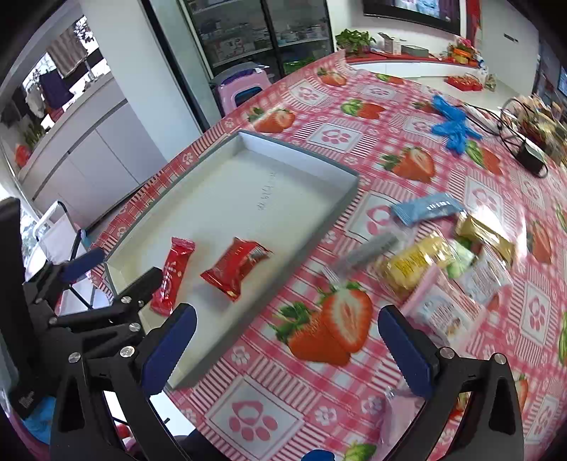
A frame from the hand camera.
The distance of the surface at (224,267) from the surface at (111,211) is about 167.0 centimetres.
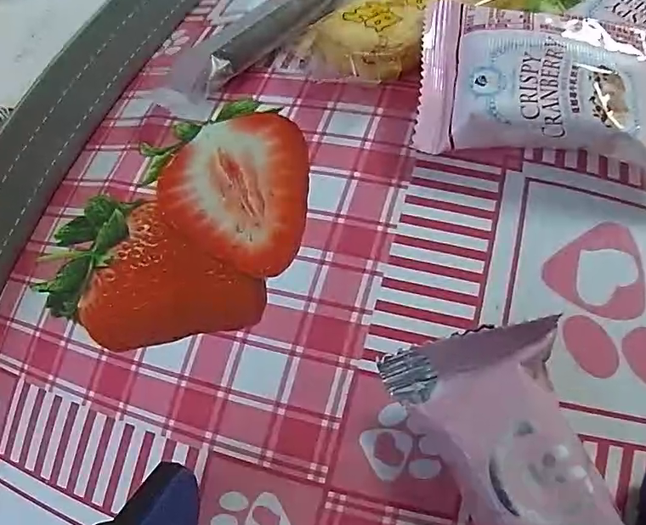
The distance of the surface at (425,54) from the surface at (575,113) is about 4.6 centimetres.
